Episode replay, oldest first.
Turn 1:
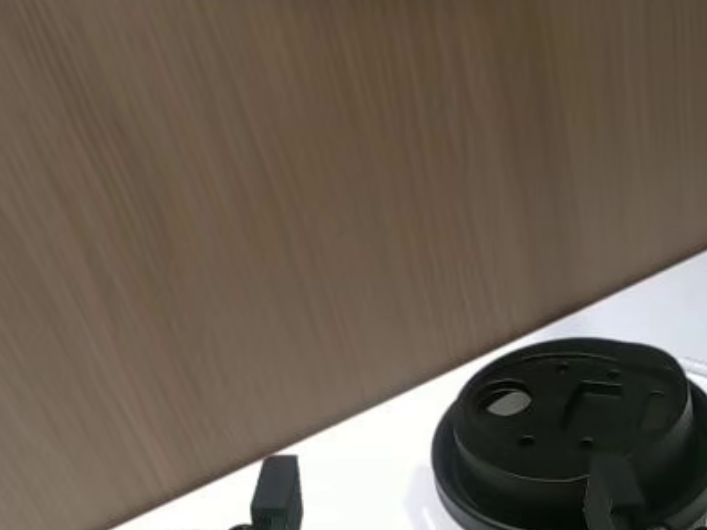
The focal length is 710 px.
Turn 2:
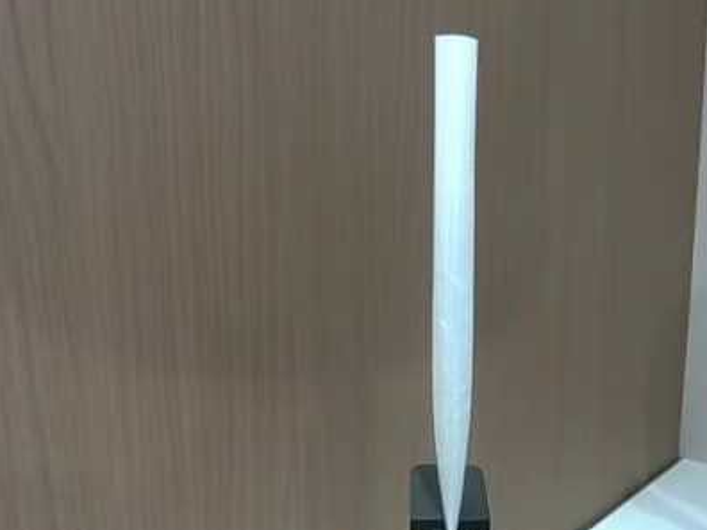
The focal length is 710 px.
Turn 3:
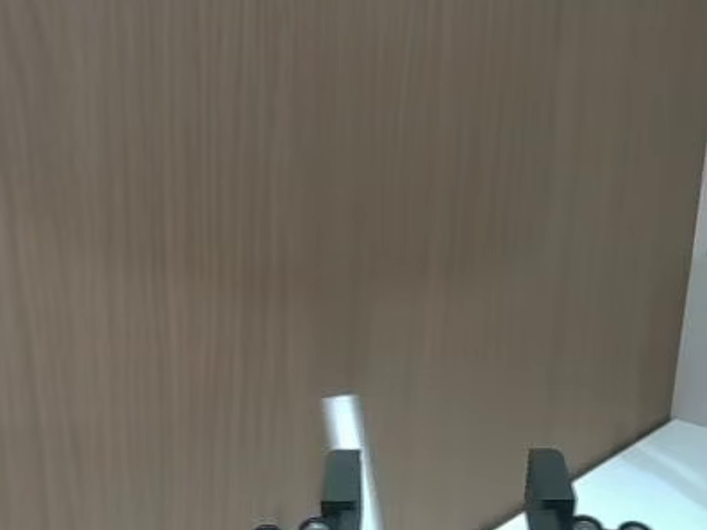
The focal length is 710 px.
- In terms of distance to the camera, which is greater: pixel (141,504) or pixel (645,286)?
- Pixel (645,286).
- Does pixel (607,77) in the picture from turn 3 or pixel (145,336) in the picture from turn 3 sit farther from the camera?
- Pixel (607,77) in the picture from turn 3.
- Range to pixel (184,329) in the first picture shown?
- 366 mm.
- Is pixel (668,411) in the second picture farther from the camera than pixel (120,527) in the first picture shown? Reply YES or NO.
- YES.
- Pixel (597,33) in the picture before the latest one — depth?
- 567 mm.
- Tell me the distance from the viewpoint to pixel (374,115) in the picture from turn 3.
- 385 mm.
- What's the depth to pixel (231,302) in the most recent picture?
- 330 mm.
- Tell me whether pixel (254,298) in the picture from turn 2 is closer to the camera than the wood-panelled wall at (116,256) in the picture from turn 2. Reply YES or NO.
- NO.
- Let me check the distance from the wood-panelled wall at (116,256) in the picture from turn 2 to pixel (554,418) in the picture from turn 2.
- 391 mm.
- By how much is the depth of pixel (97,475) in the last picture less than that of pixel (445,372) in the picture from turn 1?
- 154 mm.
